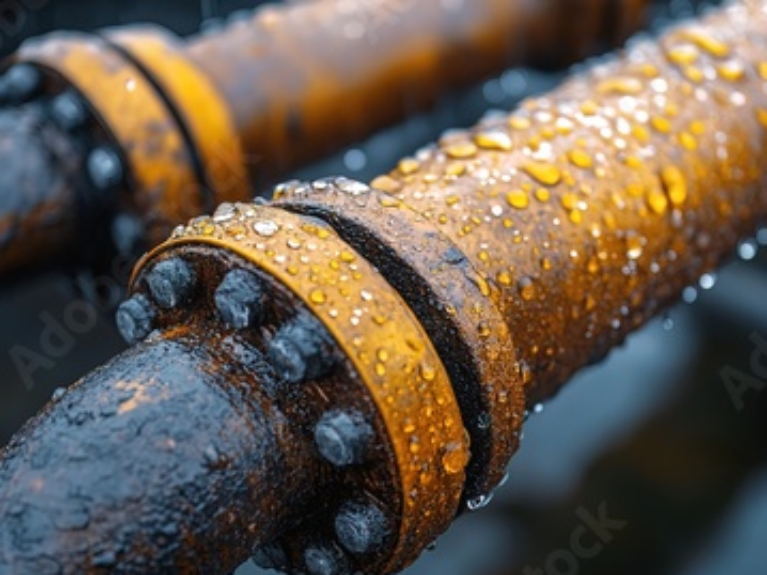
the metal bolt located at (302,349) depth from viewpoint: 64.4 cm.
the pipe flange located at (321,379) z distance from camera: 65.7 cm.
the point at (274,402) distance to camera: 66.2 cm.
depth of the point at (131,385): 64.1 cm.
